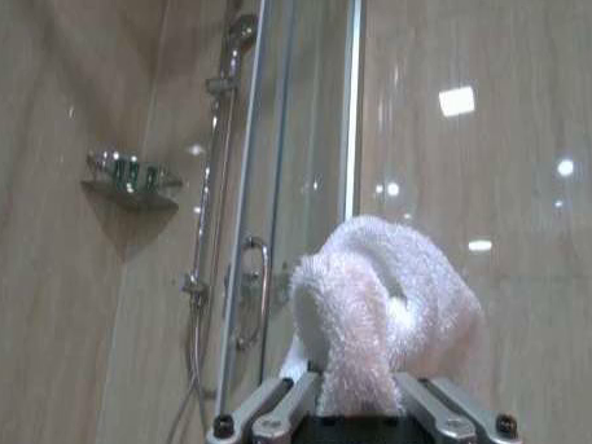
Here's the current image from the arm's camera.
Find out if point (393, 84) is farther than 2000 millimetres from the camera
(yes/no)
No
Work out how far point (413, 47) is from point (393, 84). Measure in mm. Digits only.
109
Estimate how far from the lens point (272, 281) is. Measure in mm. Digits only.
828
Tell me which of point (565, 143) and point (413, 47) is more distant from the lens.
point (413, 47)
